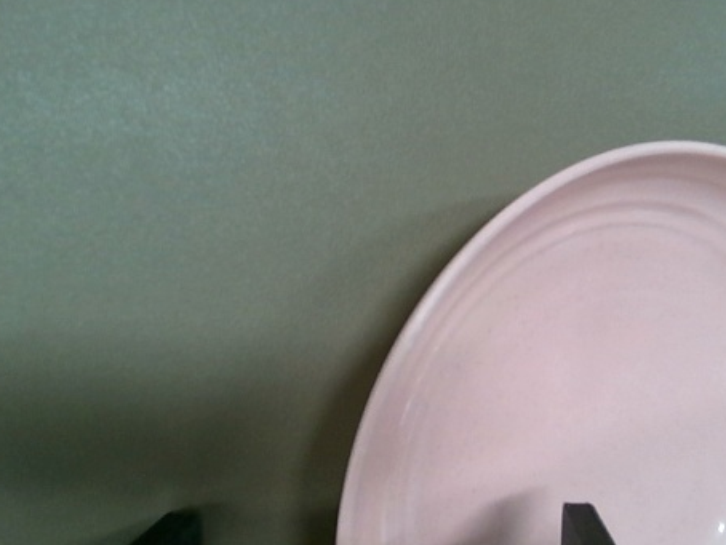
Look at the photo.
- Work out where to send the fingers, relative to themselves, to reach the pink plate near (661, 344).
(A) left by 0.084 m, down by 0.042 m and forward by 0.027 m (B) right by 0.084 m, up by 0.042 m and forward by 0.027 m (C) left by 0.084 m, up by 0.042 m and forward by 0.027 m (D) right by 0.084 m, down by 0.042 m and forward by 0.027 m
- (B) right by 0.084 m, up by 0.042 m and forward by 0.027 m
